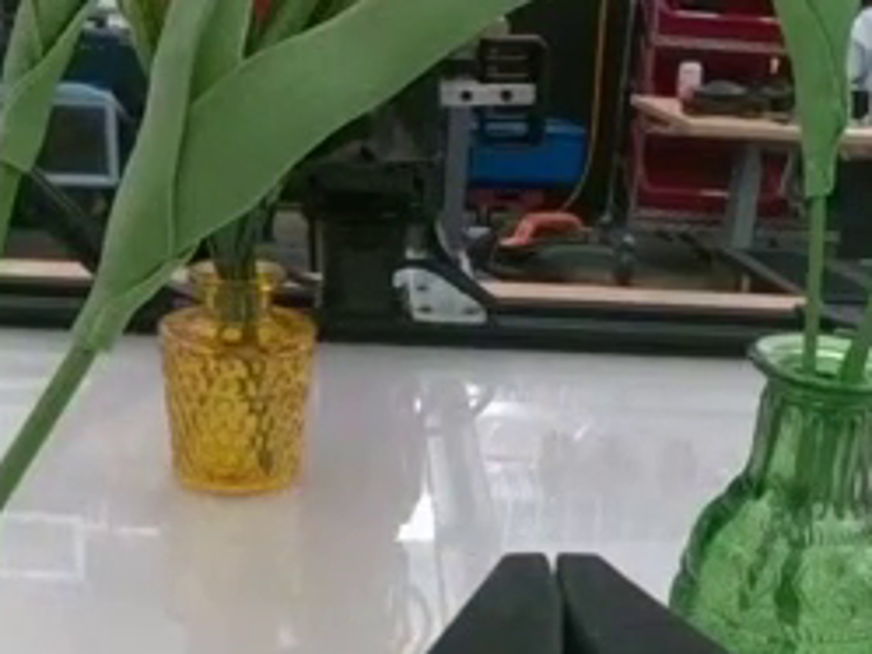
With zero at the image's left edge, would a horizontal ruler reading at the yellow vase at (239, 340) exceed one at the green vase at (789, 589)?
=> No.
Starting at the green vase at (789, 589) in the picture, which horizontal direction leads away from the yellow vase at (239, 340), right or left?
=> Right.
